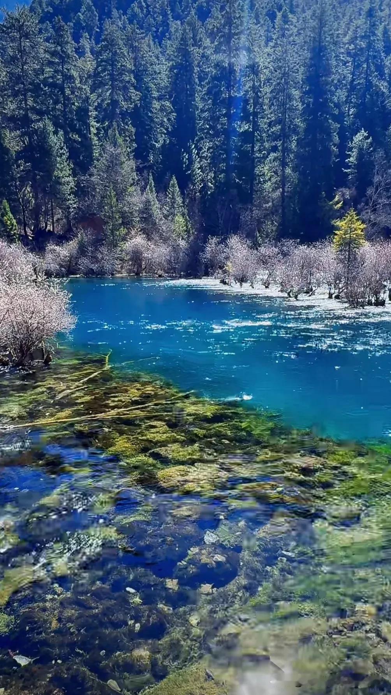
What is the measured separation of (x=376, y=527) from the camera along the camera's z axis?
19.0ft

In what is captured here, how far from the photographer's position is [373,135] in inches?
2309

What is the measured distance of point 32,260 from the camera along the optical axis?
38250mm

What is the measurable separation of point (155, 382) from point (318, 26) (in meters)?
59.5

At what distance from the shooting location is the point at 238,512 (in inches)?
245

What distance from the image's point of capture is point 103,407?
10.4 metres

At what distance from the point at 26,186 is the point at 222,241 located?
80.4 feet

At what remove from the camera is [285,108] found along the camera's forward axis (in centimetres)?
5834

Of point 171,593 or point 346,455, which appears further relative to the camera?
point 346,455

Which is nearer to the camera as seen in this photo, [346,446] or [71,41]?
[346,446]

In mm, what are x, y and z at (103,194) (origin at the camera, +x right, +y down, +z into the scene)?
(-11650, -19326, 61250)

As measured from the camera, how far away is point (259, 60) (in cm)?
6006

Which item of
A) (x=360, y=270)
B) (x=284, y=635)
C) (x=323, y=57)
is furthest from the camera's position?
(x=323, y=57)

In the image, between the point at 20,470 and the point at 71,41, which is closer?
the point at 20,470

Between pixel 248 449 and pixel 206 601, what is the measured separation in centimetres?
382

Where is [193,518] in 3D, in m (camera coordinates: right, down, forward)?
(-0.02, 2.15, 6.12)

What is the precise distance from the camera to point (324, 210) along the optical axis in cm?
5156

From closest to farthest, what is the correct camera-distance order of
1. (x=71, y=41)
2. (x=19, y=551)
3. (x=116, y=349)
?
(x=19, y=551) < (x=116, y=349) < (x=71, y=41)

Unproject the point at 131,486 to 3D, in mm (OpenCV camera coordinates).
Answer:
(-924, 1992, 6969)

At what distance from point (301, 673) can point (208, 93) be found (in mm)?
72573

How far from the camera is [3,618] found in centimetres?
438

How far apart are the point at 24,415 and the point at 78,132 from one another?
214ft

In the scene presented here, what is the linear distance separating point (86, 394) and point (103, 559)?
253 inches
